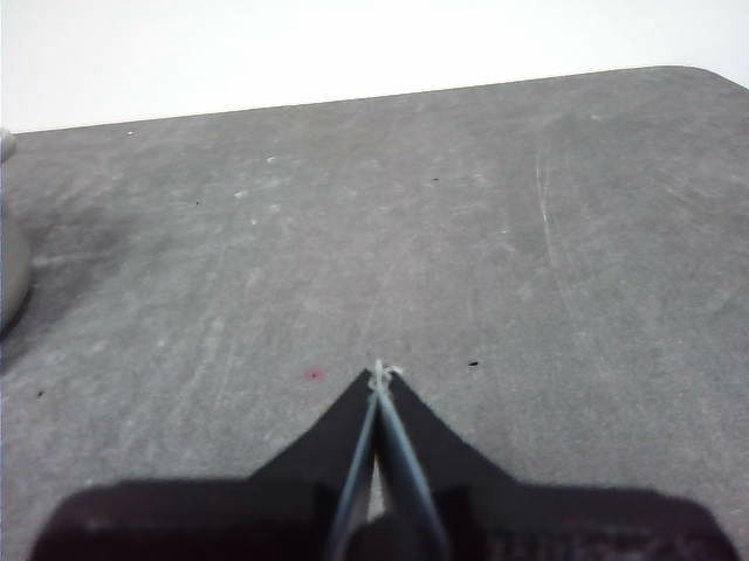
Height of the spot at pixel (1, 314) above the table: 1.0 inches
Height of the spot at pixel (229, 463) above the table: 0.0 inches
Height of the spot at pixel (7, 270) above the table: 1.7 inches
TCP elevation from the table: 4.3 inches
